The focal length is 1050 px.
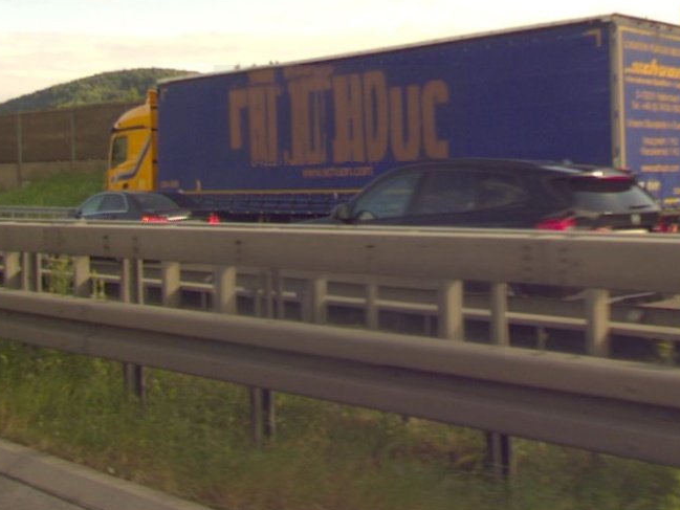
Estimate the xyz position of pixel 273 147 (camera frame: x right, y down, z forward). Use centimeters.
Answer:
(-137, -229, 2288)

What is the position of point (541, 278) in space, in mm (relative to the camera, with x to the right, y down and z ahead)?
(778, 88, 3973)

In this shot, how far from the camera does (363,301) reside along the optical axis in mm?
7143

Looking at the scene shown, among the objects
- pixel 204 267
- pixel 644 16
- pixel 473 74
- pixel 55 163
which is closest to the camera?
pixel 204 267

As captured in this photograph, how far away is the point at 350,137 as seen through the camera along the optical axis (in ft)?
68.8

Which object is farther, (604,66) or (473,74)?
(473,74)

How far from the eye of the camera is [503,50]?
17.8 meters

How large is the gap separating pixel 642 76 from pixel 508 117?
2790 mm

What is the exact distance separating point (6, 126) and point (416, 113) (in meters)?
46.3

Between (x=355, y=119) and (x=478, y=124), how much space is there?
332 cm

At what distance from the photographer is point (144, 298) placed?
860cm

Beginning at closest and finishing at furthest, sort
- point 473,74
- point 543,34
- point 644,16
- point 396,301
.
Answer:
point 396,301, point 644,16, point 543,34, point 473,74

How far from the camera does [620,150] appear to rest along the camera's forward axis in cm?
1613

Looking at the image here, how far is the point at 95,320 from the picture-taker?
1237cm

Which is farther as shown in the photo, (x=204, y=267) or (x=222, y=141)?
(x=222, y=141)

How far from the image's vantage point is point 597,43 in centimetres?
1631

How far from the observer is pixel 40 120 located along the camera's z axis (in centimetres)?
5882

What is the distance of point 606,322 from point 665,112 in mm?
10709

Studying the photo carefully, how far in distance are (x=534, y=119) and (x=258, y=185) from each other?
25.6ft

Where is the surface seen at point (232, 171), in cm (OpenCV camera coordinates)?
(-236, -187, 2410)

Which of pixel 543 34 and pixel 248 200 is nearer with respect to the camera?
pixel 543 34

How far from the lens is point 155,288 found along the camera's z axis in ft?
27.6

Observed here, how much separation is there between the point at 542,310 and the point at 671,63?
35.0ft
